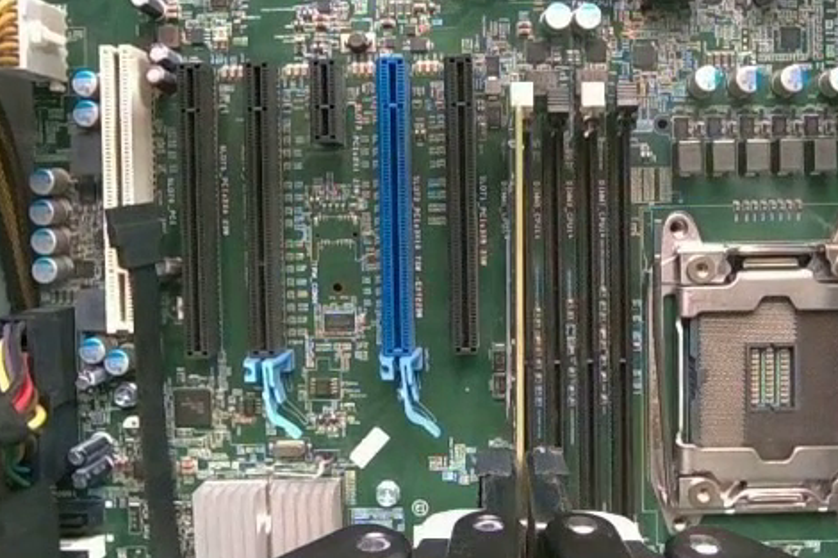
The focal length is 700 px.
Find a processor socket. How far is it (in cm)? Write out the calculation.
Pixel: (767, 369)
Edges: (772, 243), (772, 512)
Size in the image = 512 - 243 = 269 px
Real size ≈ 8.4 cm
Distance from the camera = focal length · real size / size in the image = 700 · 8.4 / 269 = 21.9 cm
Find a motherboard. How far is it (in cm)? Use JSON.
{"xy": [450, 193], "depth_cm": 21.3}
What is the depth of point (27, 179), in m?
0.215
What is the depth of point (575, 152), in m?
0.217
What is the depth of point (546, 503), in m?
0.129
